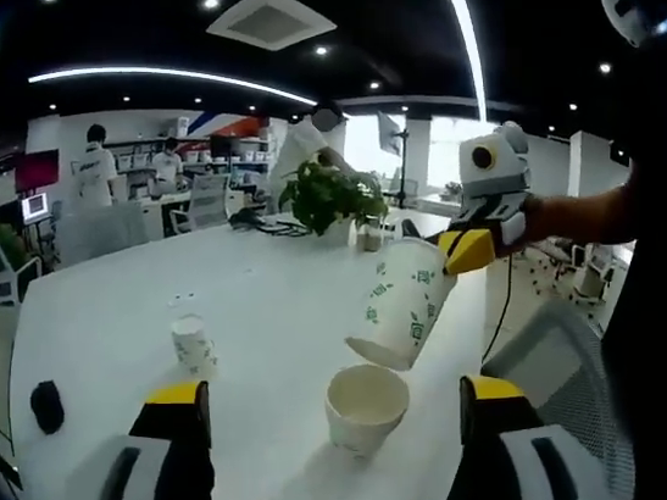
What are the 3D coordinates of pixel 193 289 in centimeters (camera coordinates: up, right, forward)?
(-9.5, -34.7, 56.8)

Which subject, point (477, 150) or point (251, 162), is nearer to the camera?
point (477, 150)

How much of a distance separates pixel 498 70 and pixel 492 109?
5.604 ft

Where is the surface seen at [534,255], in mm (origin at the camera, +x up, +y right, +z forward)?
(-55, 3758, 3752)

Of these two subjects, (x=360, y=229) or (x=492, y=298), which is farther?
(x=492, y=298)

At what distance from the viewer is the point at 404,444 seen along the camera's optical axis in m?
0.229

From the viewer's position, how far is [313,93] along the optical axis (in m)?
5.002

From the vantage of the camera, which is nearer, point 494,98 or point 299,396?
point 299,396

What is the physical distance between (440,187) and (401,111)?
2033mm

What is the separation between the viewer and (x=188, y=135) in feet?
14.787

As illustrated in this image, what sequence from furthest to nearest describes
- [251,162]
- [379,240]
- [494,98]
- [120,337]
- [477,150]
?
[251,162] > [494,98] > [379,240] > [120,337] > [477,150]

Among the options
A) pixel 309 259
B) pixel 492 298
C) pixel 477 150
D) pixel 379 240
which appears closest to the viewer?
pixel 477 150

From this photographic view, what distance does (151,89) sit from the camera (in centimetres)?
334.7

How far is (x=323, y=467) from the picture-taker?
20.0 centimetres

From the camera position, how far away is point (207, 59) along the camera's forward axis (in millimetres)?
2859

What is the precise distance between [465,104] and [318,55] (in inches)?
123.71

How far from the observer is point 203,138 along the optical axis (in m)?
4.769

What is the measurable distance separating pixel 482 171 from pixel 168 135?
19.439 ft

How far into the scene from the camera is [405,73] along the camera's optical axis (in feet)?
12.400

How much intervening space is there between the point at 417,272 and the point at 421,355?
283 millimetres

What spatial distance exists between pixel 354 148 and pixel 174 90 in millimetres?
4334

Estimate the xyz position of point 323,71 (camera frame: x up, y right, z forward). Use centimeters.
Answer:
(328.6, -17.3, 392.3)

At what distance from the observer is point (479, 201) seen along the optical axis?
0.240 metres
